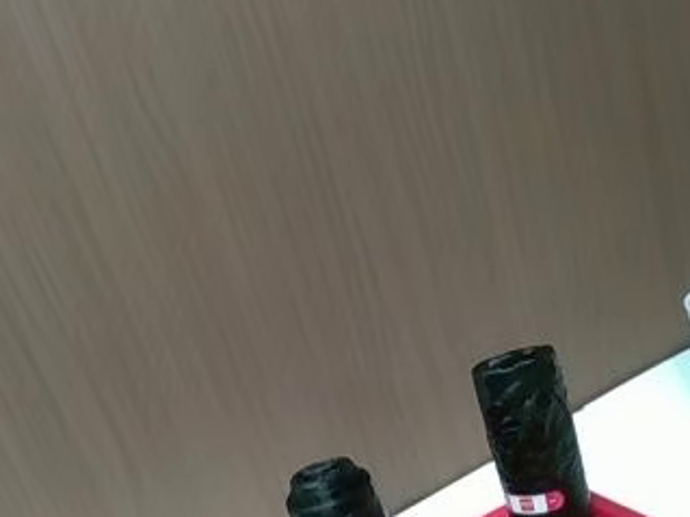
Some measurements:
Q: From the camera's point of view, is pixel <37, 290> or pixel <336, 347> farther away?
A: Pixel <336, 347>.
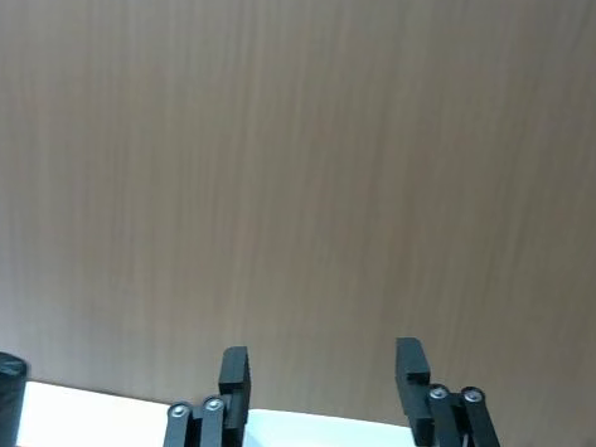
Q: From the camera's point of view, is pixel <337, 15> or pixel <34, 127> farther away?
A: Pixel <34, 127>.
